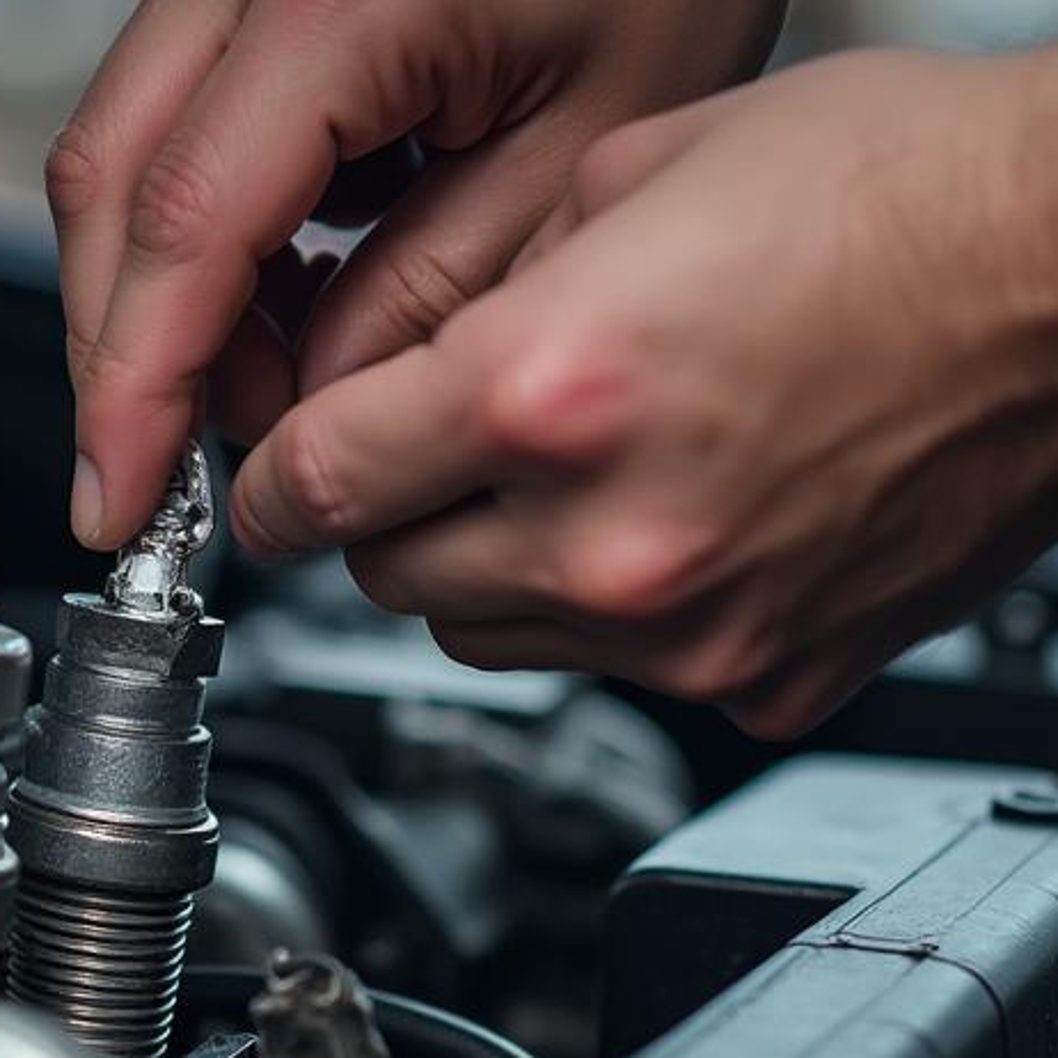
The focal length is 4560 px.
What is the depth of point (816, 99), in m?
0.631
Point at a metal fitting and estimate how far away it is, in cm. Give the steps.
Location: (120, 793)
Opposite edges: (90, 1047), (184, 452)
Apparent size = sqrt((184 - 90)**2 + (1047 - 452)**2) = 602 px
Physical size ~ 8.8 cm
Distance = focal length * physical size / apparent size = 4560 * 8.8 / 602 = 66.7 cm
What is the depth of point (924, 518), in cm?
65.9
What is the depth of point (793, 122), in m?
0.629
